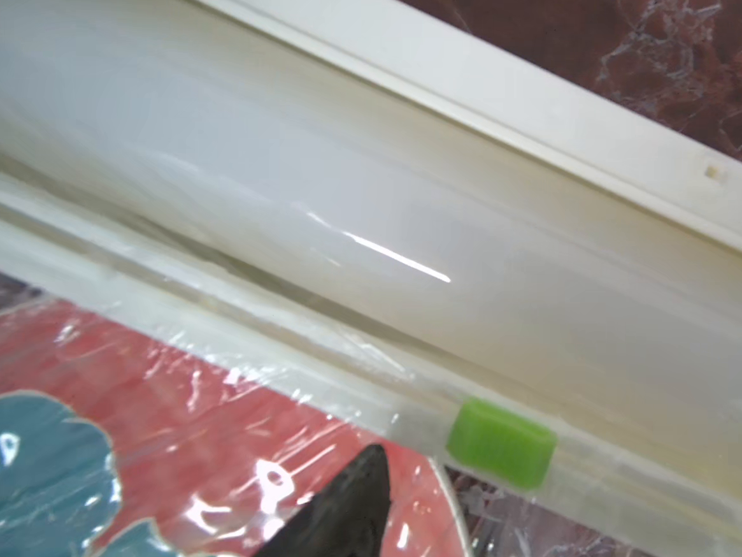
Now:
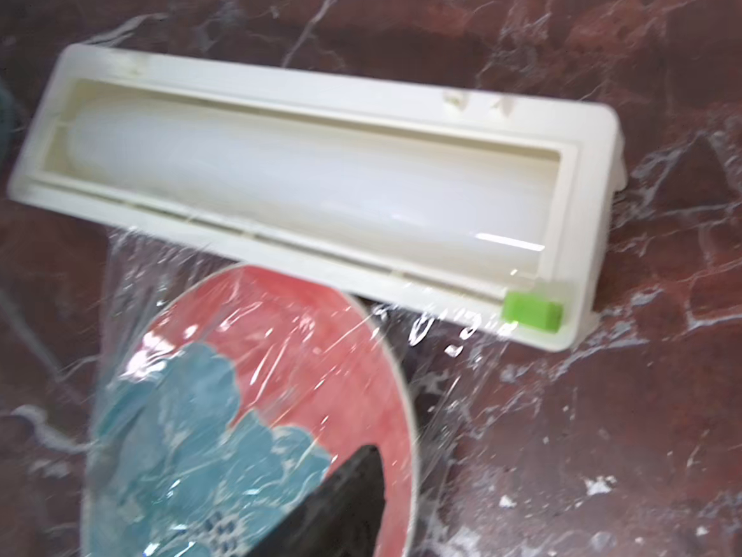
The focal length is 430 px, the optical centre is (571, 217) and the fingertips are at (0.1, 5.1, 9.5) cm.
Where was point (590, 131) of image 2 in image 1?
out of view
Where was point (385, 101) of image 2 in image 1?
[569, 121]
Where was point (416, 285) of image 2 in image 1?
[617, 491]
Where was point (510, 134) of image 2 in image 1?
out of view
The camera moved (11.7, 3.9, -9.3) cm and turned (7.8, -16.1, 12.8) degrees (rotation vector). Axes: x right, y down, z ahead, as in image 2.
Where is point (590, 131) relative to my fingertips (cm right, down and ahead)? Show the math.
Same point in image 1: out of view, so can't triangulate
Depth by eye ≈ 17.4 cm
Right of the camera ≈ 0.7 cm
Down from the camera ≈ -3.3 cm
Offset = (right, down, depth) − fingertips = (0.7, -3.3, 17.4) − (0.1, 5.1, 9.5) = (0.6, -8.4, 7.9) cm
If I closed now, would that point be between the fingertips? no
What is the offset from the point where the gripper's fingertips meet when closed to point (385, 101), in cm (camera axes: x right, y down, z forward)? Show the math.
Same point in image 1: (569, 121)
Lens distortion: small
Without the rotation = (569, 121) rotated by (-7.8, 16.1, -12.8) degrees = (675, 168)
Disparity in x = 675 − 385 = 290 px
Pixels from centre = 675 − 571 = 104 px
Depth = (focal length × move right − pixels from centre × move ahead) / disparity = (430 × 11.7 − 104 × (-9.3)) / 290 = (5031 − (-967.2)) / 290 = 5998.2 / 290 = 20.7 cm
Right of the camera ≈ -9.0 cm
Down from the camera ≈ -5.2 cm
Offset = (right, down, depth) − fingertips = (-9.0, -5.2, 20.7) − (0.1, 5.1, 9.5) = (-9.1, -10.3, 11.2) cm
If I closed now, would that point be between the fingertips? no
